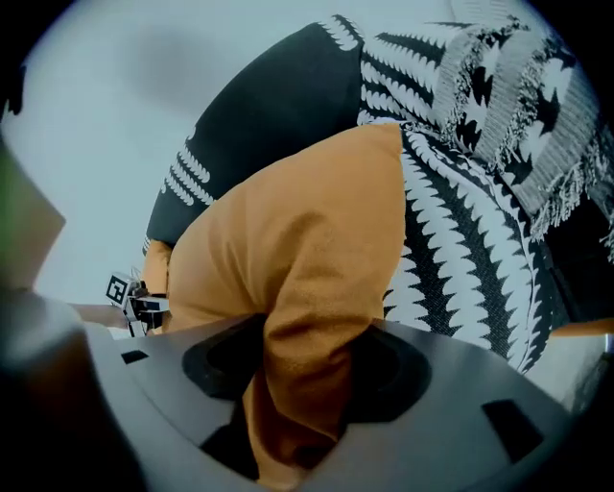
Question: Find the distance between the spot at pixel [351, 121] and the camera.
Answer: about 29.5 centimeters

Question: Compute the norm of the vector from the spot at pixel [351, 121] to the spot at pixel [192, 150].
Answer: about 45.6 centimeters

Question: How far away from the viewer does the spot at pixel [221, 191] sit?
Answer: about 42.6 centimeters

